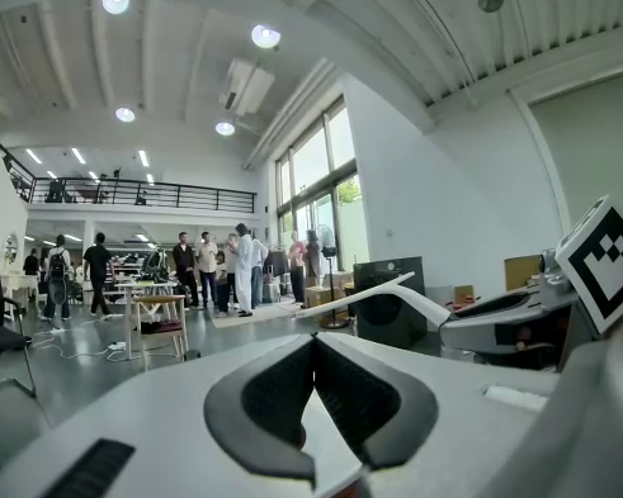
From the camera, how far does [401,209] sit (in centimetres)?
228.6

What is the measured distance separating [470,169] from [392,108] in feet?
4.700

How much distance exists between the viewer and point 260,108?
4489 millimetres

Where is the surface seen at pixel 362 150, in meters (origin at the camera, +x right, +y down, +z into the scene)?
(0.794, -1.545, 2.715)

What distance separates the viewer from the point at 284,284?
4.729 m

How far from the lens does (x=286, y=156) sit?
17.861 ft

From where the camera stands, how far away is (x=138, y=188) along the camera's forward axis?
437.2 cm

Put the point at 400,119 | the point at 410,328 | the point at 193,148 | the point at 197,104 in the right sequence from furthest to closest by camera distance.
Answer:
the point at 193,148 → the point at 197,104 → the point at 400,119 → the point at 410,328

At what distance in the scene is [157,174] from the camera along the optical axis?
4.667 meters

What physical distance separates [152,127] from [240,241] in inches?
207.20

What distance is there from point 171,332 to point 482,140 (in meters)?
3.389

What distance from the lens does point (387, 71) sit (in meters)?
1.216

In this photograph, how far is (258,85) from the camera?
354.2 cm

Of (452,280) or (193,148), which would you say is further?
(193,148)

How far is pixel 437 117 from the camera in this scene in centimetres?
171.2

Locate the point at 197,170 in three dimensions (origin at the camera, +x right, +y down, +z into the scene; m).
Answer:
(-3.672, -2.472, 5.334)

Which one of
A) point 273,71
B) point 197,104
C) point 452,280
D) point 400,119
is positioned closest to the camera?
point 452,280

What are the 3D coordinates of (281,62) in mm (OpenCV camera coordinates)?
(-715, -4197, 3201)

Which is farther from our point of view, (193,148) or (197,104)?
(193,148)

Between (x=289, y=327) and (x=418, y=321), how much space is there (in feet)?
5.474

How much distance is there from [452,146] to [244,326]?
3599mm

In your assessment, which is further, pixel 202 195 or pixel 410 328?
pixel 202 195

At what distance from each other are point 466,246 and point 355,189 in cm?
215.1
